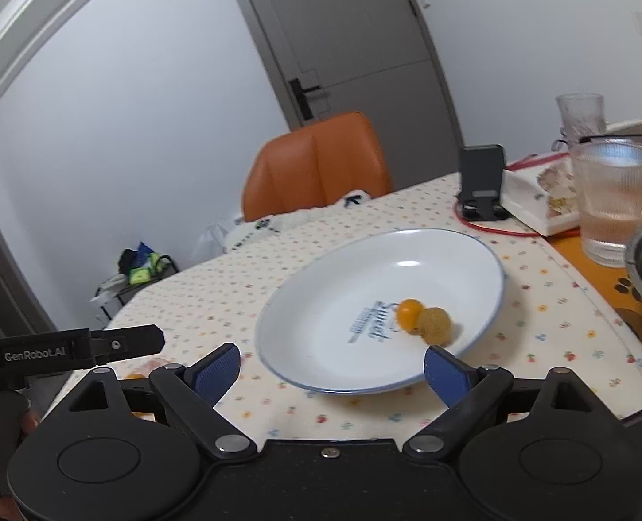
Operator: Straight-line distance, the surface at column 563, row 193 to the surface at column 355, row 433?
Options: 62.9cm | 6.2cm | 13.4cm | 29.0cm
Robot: 29.0cm
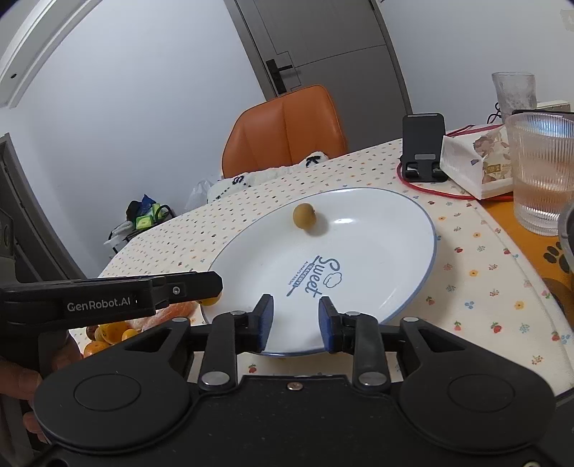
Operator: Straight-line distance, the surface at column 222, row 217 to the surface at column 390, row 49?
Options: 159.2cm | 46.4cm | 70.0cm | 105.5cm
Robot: 159.2cm
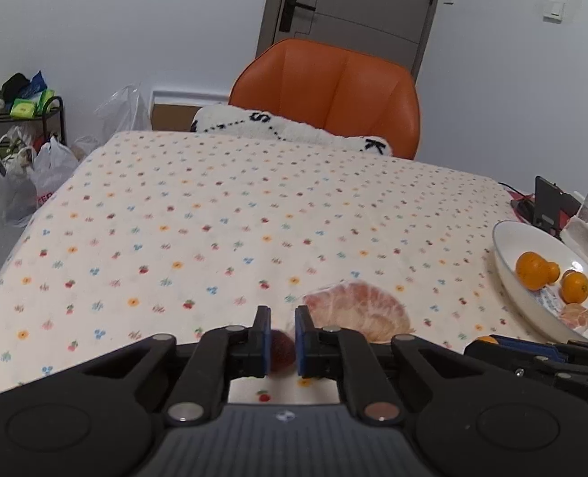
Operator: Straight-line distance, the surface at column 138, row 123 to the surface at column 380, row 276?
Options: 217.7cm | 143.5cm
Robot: 143.5cm
